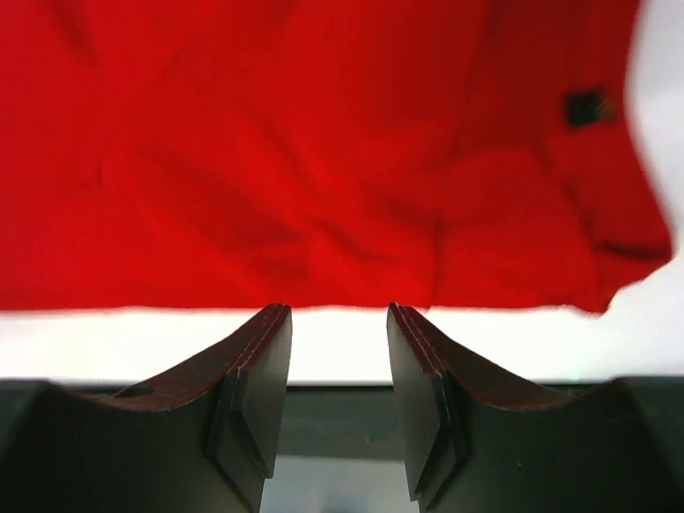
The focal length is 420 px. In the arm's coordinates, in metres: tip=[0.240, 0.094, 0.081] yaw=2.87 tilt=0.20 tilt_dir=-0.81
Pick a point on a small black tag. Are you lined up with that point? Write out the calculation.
Small black tag: at (585, 107)
Spot straight below the gripper: (360, 188)
Gap right in the image ≈ 0.084 m
Gap up in the image ≈ 0.048 m
Image right, in the arm's axes = (cos(yaw), sin(yaw)) = (cos(2.87), sin(2.87)) = (-0.963, 0.268)
Image up, in the arm's axes = (-sin(yaw), cos(yaw)) = (-0.268, -0.963)
Move = gap right × image right + gap up × image up = 0.084 × (-0.963, 0.268) + 0.048 × (-0.268, -0.963) = (-0.094, -0.024) m
Goal = tip + move = (0.240, 0.094) + (-0.094, -0.024) = (0.146, 0.070) m
Length of the move = √((-0.094)² + (-0.024)²) = 0.097 m
Lined up (within 0.02 m)? 0.097 ≥ 0.02, so no
